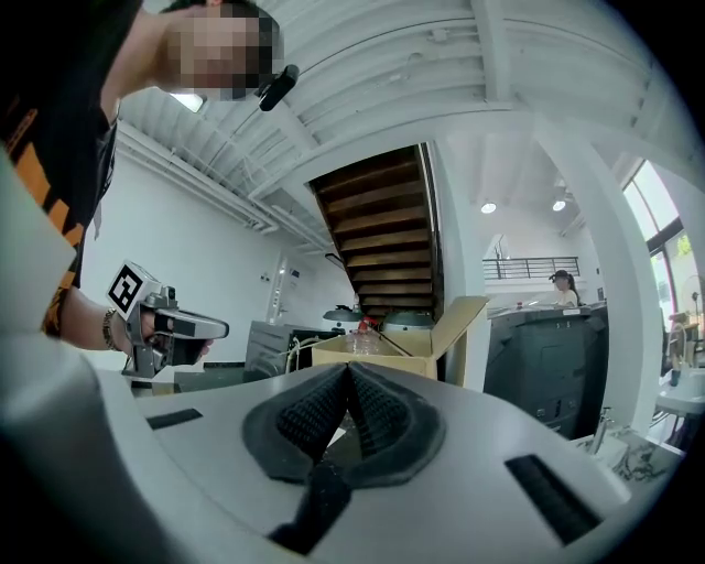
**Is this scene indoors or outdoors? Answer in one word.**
Indoors

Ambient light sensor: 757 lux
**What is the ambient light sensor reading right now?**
757 lux

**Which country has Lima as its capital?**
Peru

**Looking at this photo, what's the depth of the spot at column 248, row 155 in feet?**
roughly 5.1 feet

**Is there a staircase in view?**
Yes, a brown one

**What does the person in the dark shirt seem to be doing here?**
Operating hand-held grippers

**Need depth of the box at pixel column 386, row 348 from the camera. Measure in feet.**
roughly 3.3 feet

